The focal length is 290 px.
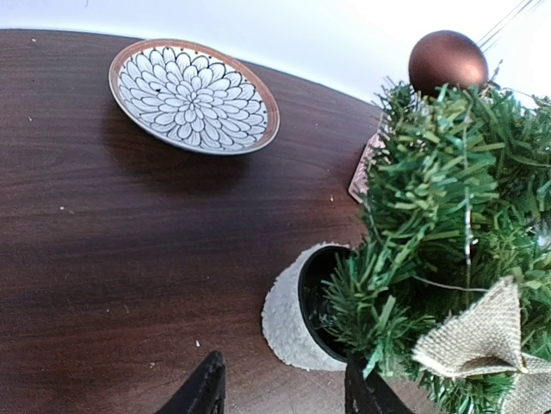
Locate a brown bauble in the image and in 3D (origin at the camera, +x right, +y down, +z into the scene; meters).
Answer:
[447, 59], at (0.085, -0.081, 0.118)

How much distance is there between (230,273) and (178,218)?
0.066 metres

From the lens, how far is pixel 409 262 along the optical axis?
90 mm

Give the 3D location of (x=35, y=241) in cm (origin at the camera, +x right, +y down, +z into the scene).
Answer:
(-18.4, 1.9, 16.1)

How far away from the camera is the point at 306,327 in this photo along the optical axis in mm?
181

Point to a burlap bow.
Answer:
(479, 344)

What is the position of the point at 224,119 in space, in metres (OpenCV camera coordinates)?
(-0.070, -0.115, 0.329)

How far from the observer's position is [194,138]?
0.287 meters

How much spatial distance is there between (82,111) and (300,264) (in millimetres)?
261

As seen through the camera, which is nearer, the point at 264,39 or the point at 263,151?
the point at 263,151

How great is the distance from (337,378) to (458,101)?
25.4 centimetres

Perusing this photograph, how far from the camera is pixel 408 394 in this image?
0.278 metres

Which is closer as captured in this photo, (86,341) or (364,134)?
(86,341)

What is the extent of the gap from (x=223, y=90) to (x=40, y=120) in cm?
23.0

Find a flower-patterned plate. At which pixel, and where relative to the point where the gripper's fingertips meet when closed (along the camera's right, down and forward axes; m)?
[194, 96], offset (-0.109, -0.197, 0.227)

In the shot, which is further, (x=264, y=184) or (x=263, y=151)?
(x=263, y=151)

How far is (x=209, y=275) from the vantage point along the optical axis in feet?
0.767

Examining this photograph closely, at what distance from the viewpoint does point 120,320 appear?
17.5 cm

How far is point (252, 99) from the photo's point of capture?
360mm

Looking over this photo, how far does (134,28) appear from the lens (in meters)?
0.349
